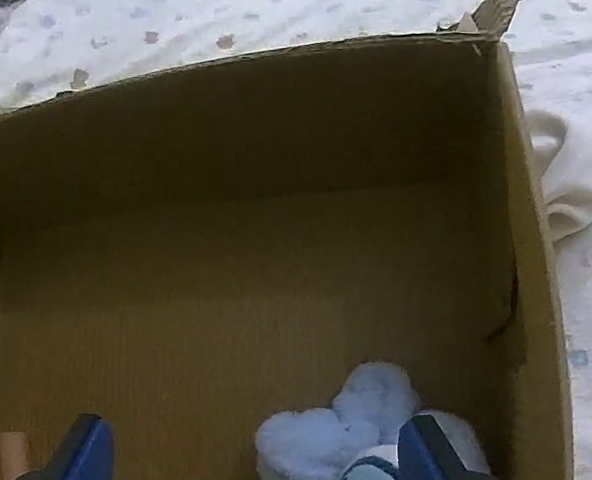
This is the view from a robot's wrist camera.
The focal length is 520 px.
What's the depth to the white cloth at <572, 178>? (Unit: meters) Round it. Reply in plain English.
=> About 0.23 m.
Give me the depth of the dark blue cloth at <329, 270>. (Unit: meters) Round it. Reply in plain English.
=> I can't answer that: there isn't a dark blue cloth in the photo.
